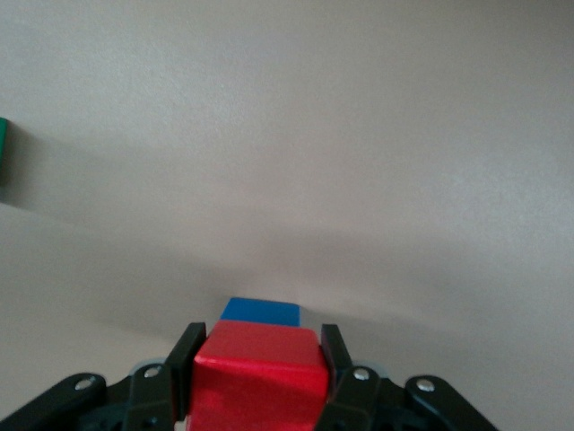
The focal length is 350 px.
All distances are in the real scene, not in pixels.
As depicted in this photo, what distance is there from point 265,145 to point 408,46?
11.2 centimetres

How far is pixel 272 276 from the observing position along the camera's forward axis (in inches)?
9.51

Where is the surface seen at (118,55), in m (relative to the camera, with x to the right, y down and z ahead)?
(-0.112, -0.106, 0.226)

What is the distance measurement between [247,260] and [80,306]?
126mm

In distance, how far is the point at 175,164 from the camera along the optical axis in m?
0.234

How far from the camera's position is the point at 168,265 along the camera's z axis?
24.2 cm

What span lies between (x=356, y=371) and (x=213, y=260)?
148 millimetres

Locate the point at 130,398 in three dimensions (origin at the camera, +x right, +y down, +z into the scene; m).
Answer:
(-0.047, 0.054, 0.102)

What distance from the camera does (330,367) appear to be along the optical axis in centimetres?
12.9

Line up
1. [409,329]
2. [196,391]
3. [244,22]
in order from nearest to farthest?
[196,391] < [244,22] < [409,329]

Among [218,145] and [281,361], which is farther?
[218,145]

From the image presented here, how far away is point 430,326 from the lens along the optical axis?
0.801 feet

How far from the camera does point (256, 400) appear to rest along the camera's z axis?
128mm

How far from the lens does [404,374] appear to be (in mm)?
249

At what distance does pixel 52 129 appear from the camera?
232mm

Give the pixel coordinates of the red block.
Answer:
(257, 378)

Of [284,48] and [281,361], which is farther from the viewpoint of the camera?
[284,48]

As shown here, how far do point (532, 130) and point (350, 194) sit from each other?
0.415 ft
